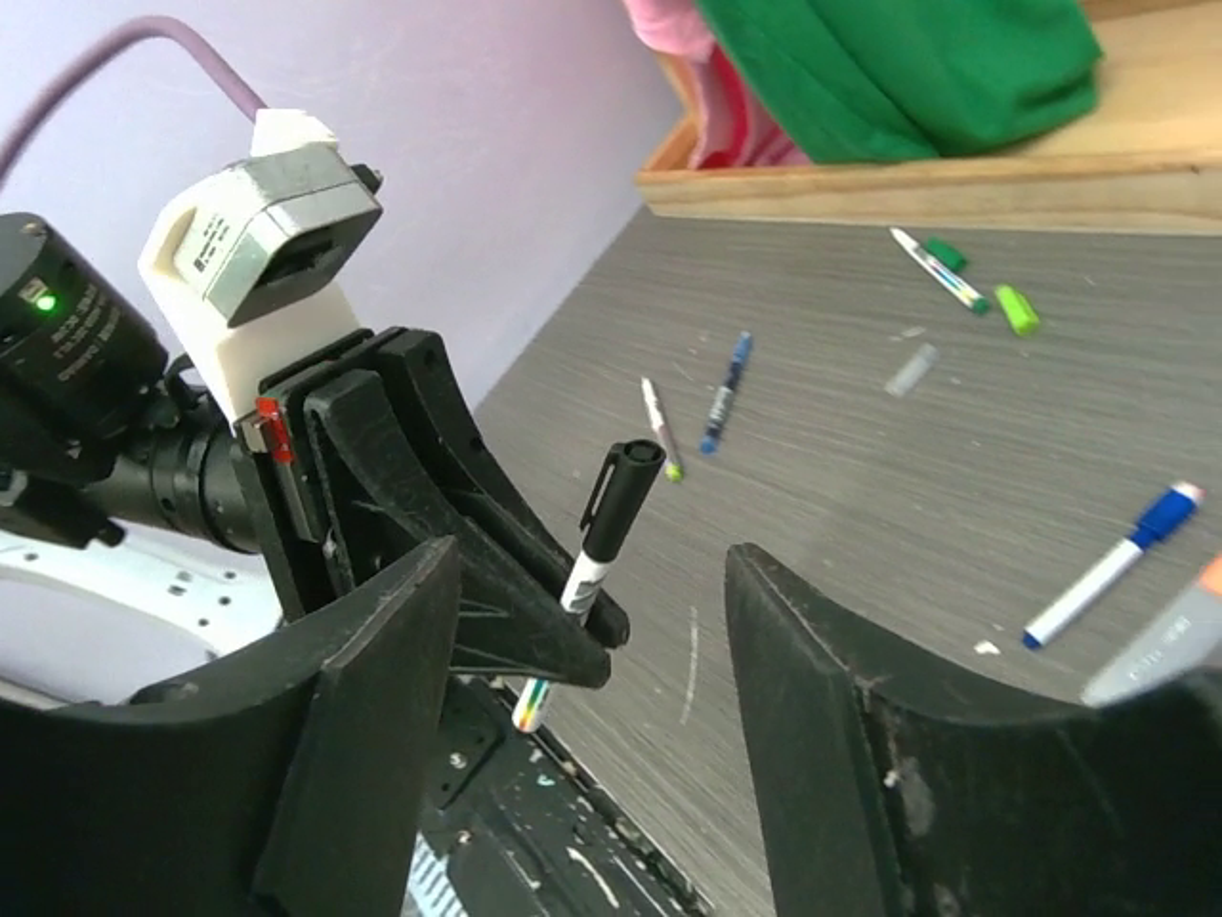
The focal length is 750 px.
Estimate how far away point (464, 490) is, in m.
0.24
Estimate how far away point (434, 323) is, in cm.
83.7
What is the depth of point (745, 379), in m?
0.60
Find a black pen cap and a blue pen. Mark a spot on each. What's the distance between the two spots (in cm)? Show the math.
Black pen cap: pixel (634, 463), depth ~ 19.7 cm
Blue pen: pixel (1177, 505), depth ~ 35.7 cm
Difference in the image plane ~ 26.9 cm
Depth difference = 35.7 - 19.7 = 16.0 cm
Straight-line distance = sqrt(difference in the image plane**2 + depth difference**2) = sqrt(26.9**2 + 16.0**2) = 31.3 cm
